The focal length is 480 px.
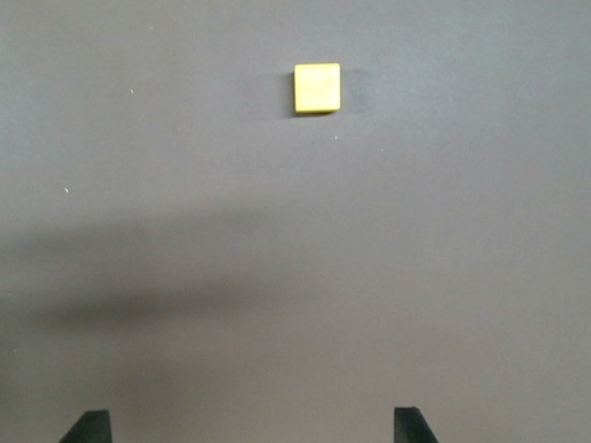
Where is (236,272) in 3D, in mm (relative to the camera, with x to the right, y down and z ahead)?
(-78, 68, 633)

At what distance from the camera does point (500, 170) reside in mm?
610

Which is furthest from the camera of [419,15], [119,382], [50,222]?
[119,382]

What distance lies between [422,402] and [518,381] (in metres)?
0.14

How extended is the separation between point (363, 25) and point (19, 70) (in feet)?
1.38

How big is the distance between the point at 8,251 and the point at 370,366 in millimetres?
513

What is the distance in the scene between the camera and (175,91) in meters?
0.59

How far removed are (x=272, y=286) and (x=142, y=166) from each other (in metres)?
0.23

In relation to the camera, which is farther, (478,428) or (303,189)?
(478,428)

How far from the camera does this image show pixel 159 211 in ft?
2.03

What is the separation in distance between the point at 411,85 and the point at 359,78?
0.210ft

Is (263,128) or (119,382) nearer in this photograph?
(263,128)

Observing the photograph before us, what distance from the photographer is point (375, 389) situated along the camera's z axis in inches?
26.15

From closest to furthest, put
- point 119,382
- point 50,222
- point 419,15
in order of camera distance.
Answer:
point 419,15
point 50,222
point 119,382

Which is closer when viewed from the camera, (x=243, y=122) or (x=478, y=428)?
(x=243, y=122)

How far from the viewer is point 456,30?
58.0 cm

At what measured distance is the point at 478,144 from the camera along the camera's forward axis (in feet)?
1.98

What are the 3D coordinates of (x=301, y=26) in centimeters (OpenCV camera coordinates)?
(0.6, -23.1, 57.9)

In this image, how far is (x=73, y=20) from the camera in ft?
1.89

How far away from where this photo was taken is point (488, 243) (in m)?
0.63

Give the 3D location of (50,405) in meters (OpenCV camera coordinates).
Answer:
(-0.352, 0.264, 0.667)

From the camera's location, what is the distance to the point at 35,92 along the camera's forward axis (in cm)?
59.0

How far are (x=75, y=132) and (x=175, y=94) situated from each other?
13.6 cm
